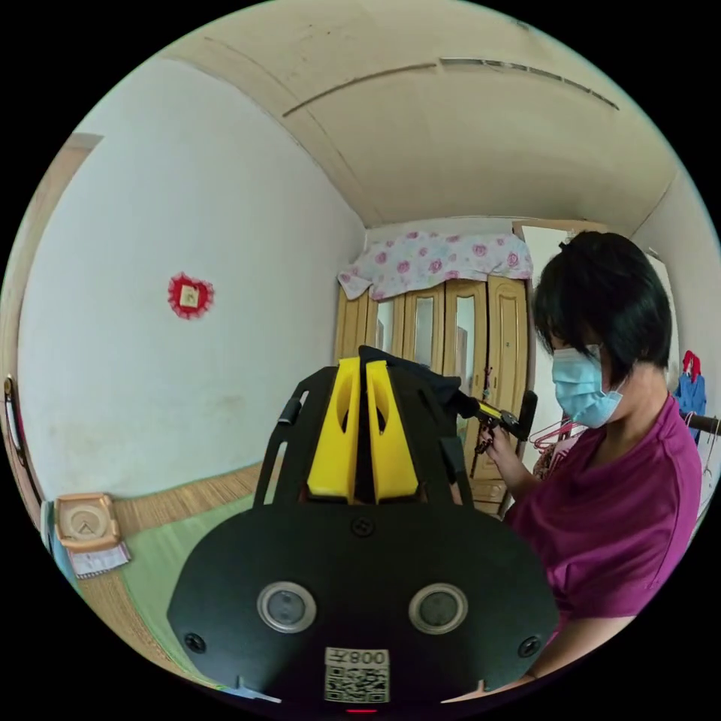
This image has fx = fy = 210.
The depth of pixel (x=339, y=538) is 2 inches.
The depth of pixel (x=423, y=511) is 2 inches.
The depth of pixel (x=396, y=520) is 2 inches.
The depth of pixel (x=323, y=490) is 2 inches.
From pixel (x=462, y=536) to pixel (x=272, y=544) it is 2 inches.
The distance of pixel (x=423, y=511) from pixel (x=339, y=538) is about 1 inch.
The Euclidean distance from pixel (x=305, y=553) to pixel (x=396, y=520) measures 1 inch.
